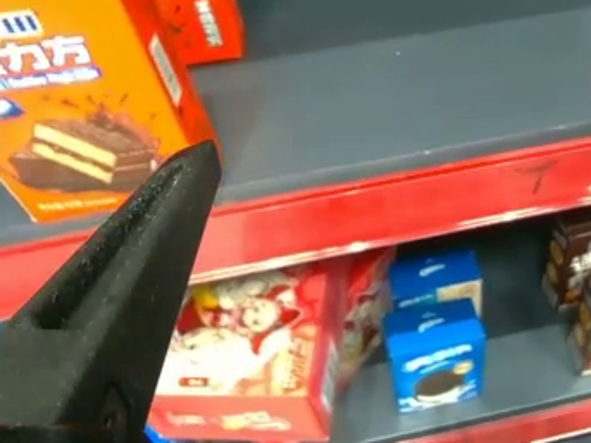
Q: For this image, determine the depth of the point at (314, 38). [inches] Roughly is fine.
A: Estimated at 16 in.
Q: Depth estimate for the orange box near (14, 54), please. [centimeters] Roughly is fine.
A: The orange box near (14, 54) sits about 25 cm away.
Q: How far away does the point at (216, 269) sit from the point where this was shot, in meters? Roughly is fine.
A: 0.33 m from the camera.
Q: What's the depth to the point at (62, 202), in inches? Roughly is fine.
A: The camera is 13 in from the point at (62, 202).
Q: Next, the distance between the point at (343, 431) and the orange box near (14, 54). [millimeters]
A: 508 mm
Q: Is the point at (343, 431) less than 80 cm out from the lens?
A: Yes.
